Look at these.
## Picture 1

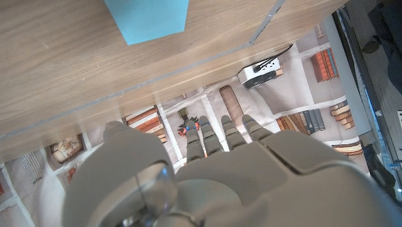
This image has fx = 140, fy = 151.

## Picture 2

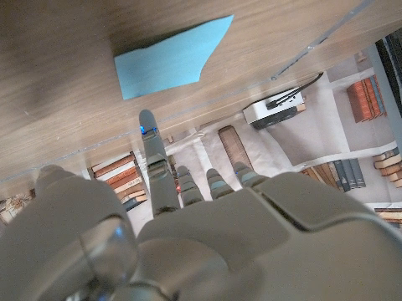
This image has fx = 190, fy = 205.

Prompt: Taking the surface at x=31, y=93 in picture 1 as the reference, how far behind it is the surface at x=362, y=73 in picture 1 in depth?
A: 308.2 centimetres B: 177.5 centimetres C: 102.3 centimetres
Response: C

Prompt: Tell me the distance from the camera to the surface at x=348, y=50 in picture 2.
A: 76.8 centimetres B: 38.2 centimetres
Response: B

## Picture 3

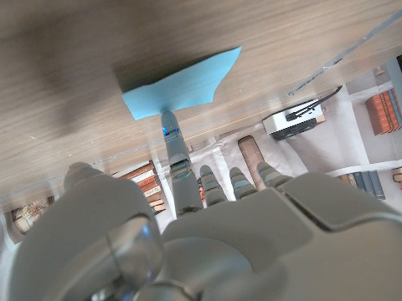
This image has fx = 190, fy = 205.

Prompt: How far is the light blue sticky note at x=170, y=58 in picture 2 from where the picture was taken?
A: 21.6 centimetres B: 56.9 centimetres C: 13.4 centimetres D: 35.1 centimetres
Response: C

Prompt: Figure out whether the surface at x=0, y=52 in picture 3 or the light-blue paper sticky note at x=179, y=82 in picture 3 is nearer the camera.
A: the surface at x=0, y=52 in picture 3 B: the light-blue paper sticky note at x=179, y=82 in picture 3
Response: A

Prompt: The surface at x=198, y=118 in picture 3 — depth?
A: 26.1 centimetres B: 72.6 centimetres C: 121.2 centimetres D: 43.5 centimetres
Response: A

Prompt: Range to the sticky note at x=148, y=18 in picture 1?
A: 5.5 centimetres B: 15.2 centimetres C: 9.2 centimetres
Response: B

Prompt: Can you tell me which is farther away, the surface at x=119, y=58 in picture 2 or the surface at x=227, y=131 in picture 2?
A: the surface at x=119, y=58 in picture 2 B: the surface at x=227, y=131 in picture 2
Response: B

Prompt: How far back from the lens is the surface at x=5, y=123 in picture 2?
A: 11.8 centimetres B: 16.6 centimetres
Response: A

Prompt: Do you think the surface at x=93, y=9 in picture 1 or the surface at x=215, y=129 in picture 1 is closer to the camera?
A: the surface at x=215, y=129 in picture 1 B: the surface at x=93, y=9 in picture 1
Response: B

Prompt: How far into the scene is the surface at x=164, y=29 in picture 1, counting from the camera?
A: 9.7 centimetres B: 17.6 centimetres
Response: B

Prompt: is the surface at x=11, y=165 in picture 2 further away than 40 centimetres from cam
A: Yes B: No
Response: B

